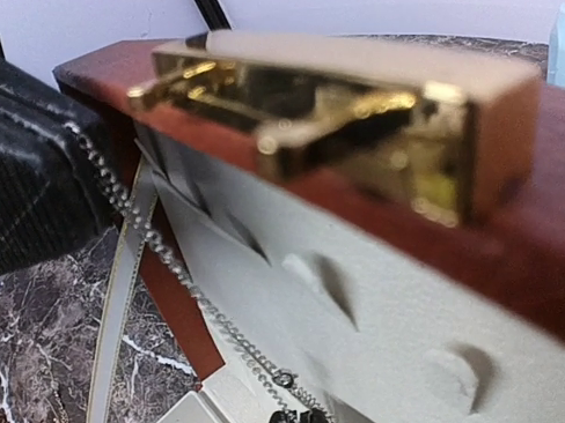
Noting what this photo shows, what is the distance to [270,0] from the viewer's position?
2.101ft

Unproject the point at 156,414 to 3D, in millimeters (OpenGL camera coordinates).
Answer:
(-95, -150, -259)

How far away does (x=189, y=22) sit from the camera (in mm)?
709

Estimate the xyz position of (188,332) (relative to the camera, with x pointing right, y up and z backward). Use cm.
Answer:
(-4.5, -5.8, -18.1)

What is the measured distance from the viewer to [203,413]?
20.4 cm

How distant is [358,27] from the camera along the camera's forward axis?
57.9cm

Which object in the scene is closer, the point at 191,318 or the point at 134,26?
the point at 191,318

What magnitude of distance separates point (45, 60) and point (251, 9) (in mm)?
380

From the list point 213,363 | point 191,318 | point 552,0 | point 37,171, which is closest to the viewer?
point 37,171

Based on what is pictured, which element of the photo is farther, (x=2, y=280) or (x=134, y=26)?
(x=134, y=26)

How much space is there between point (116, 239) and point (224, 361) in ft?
0.94

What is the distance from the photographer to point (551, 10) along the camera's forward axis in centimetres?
37.2

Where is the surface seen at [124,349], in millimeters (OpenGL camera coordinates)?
(-139, -119, -314)

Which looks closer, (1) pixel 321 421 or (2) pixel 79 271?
(1) pixel 321 421

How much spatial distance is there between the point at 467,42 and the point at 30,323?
641 millimetres

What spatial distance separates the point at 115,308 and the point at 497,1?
0.53 meters

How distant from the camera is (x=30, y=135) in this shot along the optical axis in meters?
0.04

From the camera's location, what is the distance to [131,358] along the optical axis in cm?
30.4

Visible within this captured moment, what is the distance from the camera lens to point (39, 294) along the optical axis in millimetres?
422

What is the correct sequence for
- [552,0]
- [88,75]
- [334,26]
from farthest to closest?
1. [334,26]
2. [552,0]
3. [88,75]

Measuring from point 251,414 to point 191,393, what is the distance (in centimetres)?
3.6

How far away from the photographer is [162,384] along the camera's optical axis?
0.908ft

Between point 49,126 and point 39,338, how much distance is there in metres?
0.43
